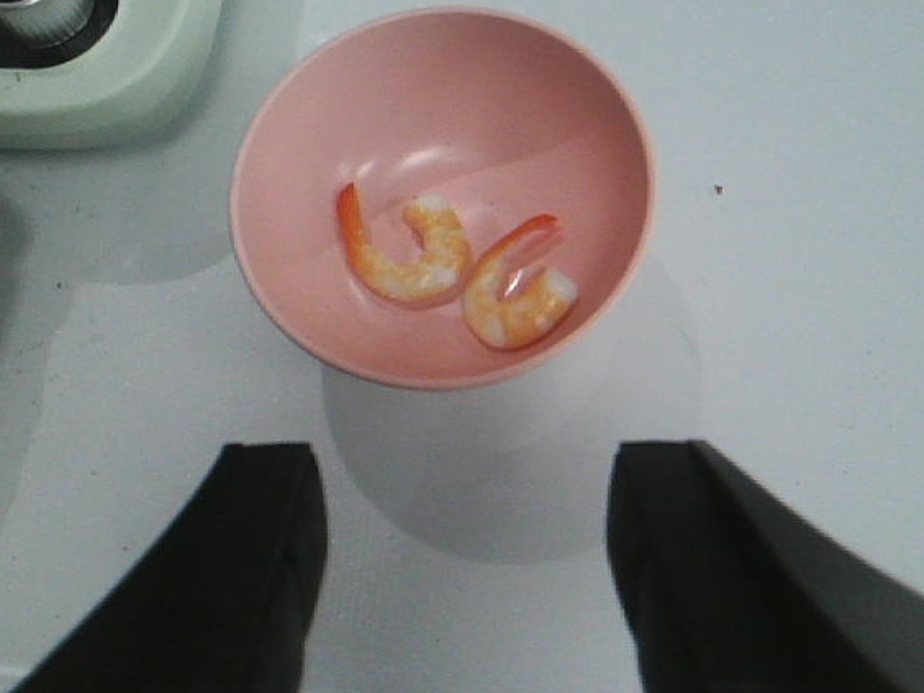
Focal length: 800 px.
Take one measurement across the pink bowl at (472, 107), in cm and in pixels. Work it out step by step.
Physical size: about 13.5 cm
Opposite edges: (231, 199), (652, 199)
Size in pixels = 652 - 231 = 421 px
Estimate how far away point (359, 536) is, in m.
0.275
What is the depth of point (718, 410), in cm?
28.1
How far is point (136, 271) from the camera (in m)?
0.320
